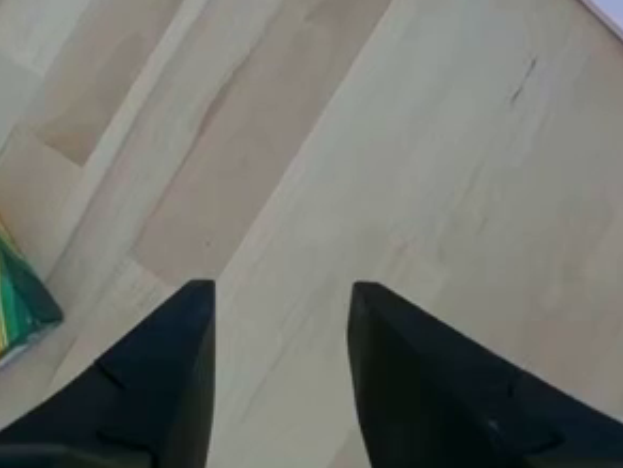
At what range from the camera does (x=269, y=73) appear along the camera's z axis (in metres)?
0.350

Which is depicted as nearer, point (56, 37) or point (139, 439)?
point (139, 439)

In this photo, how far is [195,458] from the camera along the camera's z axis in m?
0.086

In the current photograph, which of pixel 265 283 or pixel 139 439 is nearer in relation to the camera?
pixel 139 439

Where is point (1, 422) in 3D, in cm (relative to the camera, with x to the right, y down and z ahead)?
(-16.7, 10.1, 35.8)

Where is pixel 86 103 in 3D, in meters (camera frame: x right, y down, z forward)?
(-0.122, -0.070, 0.357)

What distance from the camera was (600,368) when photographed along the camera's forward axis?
33.6cm

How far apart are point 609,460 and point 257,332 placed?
0.294 m

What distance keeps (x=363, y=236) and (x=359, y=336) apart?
0.806 feet

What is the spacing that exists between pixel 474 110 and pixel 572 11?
6.4cm

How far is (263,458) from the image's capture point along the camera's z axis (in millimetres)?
347

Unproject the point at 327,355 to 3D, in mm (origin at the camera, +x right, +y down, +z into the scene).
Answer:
(6, 59, 346)

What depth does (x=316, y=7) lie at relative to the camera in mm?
349

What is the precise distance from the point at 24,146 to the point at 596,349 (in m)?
0.303

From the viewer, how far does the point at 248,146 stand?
0.351 meters

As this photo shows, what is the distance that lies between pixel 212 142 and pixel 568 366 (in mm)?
200

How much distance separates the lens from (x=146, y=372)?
0.073 metres

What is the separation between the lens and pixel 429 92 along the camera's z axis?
1.128 feet

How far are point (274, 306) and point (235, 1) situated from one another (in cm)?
15.8

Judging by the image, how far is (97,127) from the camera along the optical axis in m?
0.357

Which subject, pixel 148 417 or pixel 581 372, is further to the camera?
pixel 581 372
